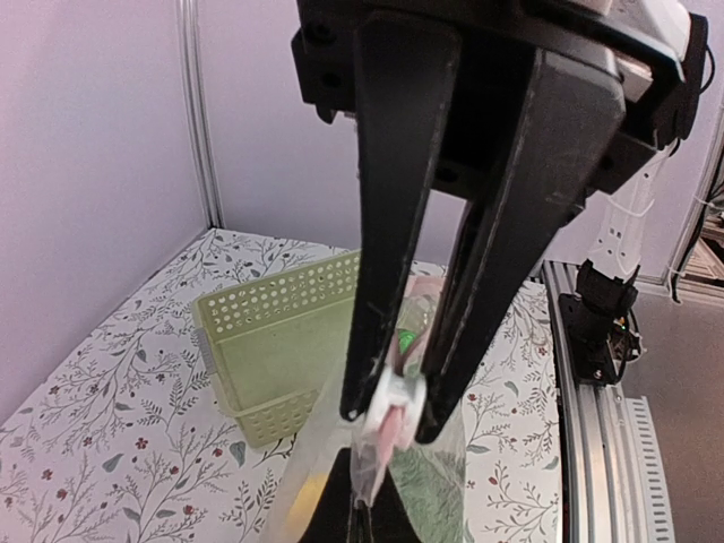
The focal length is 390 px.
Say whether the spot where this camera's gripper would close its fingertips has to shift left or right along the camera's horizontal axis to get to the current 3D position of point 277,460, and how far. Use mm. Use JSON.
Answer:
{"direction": "left", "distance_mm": 88}

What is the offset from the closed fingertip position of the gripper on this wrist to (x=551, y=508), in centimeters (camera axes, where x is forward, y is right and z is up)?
(22.2, 20.2, -20.2)

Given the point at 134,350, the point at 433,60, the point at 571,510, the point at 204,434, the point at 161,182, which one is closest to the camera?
the point at 433,60

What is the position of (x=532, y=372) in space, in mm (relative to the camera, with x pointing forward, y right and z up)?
(478, 238, -145)

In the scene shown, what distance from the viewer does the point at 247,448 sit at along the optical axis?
0.390 metres

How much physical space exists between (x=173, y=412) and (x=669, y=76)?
0.523 meters

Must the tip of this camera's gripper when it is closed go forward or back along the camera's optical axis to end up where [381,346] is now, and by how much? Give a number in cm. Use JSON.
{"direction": "back", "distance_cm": 2.6}

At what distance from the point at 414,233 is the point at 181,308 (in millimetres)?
611

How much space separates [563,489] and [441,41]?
17.97 inches

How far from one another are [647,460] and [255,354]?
0.538m

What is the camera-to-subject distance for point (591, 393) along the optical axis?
44.0cm

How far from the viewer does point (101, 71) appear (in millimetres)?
473

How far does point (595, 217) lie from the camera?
645 mm

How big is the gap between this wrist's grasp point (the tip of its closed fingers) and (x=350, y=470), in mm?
17

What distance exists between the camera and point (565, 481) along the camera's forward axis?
1.150 ft

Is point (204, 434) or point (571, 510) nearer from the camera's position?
point (571, 510)

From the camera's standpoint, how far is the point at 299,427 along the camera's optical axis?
0.402 meters

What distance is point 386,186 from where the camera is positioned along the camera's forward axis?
64 millimetres

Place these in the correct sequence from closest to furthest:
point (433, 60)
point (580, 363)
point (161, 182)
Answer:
point (433, 60), point (580, 363), point (161, 182)

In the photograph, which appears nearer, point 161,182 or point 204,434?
point 204,434

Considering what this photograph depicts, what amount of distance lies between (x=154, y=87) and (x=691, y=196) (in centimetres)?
104.6

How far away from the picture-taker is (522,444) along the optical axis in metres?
0.388

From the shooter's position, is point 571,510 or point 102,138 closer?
point 571,510

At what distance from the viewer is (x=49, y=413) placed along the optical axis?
0.389 m

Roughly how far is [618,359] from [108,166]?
0.869 meters

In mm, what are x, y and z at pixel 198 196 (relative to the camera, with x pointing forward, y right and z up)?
(806, -358, 158)

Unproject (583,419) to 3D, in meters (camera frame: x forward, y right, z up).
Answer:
(0.409, 0.287, -0.194)
